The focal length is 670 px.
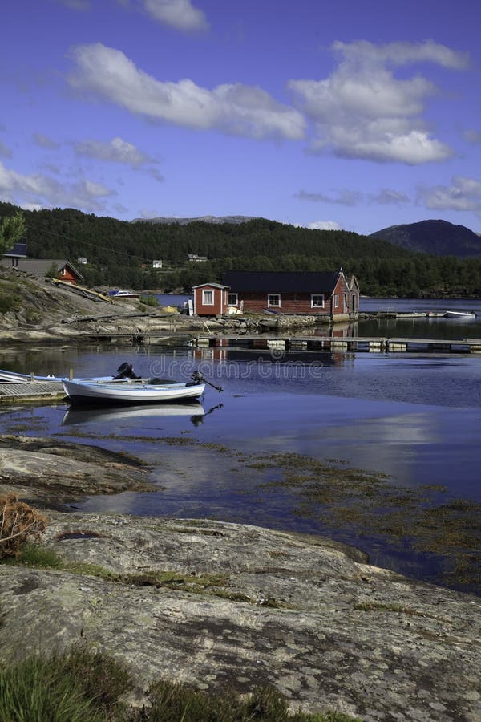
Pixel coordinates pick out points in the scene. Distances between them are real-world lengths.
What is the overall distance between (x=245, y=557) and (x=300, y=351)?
51.7 metres

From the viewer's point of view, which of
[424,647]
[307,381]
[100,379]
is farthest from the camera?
[307,381]

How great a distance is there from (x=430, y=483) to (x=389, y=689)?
45.4 feet

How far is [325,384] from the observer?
42250 mm

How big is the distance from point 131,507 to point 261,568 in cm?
635

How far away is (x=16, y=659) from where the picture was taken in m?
6.38

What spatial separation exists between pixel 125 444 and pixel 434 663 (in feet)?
62.4

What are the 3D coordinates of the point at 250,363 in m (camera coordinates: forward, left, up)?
(52.75, -0.79, -0.22)

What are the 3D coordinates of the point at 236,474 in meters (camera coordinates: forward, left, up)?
(20.78, 0.14, -3.52)

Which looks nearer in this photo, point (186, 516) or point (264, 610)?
point (264, 610)

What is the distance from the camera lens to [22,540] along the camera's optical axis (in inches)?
374

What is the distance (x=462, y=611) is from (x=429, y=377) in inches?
1427

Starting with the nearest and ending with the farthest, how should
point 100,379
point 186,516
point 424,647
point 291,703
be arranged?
point 291,703
point 424,647
point 186,516
point 100,379

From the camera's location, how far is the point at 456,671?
7.19 meters

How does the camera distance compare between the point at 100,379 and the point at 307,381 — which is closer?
the point at 100,379

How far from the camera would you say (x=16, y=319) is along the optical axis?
70500 millimetres

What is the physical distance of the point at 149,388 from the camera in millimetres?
33719

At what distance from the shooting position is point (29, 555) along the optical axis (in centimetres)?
927

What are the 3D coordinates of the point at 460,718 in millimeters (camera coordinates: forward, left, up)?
(6230, -2045, -3320)

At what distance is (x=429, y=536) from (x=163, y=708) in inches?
423

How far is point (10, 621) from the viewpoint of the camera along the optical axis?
7.09m

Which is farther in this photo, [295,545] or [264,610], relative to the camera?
[295,545]

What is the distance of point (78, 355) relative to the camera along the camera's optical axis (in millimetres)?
56156
